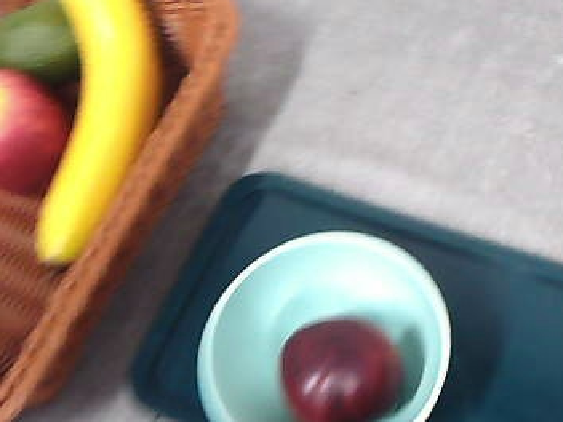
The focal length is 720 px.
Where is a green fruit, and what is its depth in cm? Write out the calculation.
Pixel: (34, 40)
Opposite edges: (16, 12), (39, 80)
Size in pixels = √((39 − 16)² + (80 − 12)²) = 72 px
Real size ≈ 4.4 cm
Distance from the camera = focal length × real size ÷ size in pixels = 720 × 4.4 ÷ 72 = 44.0 cm
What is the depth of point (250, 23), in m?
0.50
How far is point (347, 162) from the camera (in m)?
0.45
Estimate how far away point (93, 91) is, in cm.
41.7
